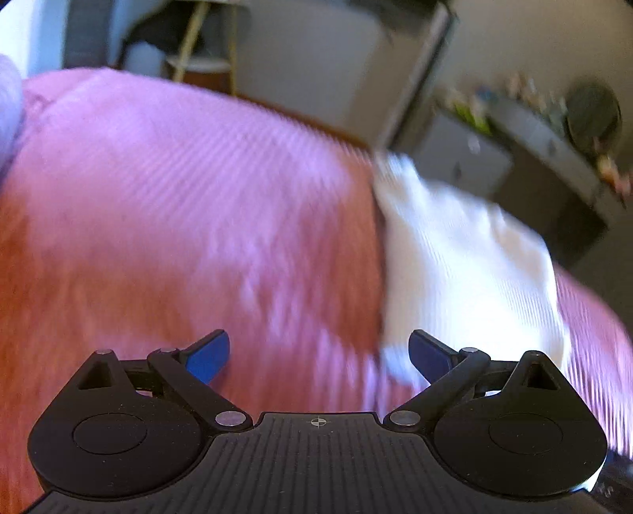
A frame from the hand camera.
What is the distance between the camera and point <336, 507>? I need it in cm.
Roughly 3.8 centimeters
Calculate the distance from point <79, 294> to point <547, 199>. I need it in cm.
Roughly 206.5 centimeters
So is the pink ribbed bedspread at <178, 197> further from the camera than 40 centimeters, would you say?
Nope
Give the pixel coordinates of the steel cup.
I can't find the steel cup in this picture.
